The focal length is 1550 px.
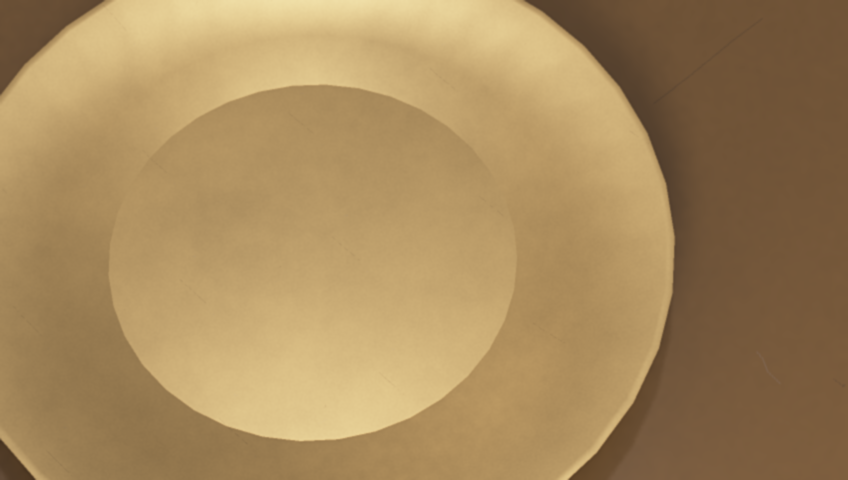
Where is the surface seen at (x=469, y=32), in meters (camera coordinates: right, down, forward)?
(0.018, -0.082, 0.617)

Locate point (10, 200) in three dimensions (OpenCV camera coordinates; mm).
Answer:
(-152, -15, 572)

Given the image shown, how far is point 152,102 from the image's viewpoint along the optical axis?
606mm

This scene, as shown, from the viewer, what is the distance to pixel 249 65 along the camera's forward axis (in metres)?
0.617

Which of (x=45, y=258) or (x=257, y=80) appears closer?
(x=45, y=258)

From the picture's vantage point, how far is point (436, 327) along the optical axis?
22.26 inches

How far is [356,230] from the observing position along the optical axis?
58.5 centimetres

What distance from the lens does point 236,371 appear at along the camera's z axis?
0.555 meters

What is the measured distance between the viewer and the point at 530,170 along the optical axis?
0.595 meters

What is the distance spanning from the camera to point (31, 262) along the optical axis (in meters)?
0.564

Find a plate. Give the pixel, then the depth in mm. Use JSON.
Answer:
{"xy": [323, 244], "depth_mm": 581}

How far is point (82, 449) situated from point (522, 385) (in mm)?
153

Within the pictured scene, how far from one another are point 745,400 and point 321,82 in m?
0.206

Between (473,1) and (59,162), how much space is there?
0.569 ft

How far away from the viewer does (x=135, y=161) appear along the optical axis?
0.596 meters

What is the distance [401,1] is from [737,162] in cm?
14.8

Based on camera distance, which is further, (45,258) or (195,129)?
(195,129)

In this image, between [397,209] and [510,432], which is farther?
[397,209]
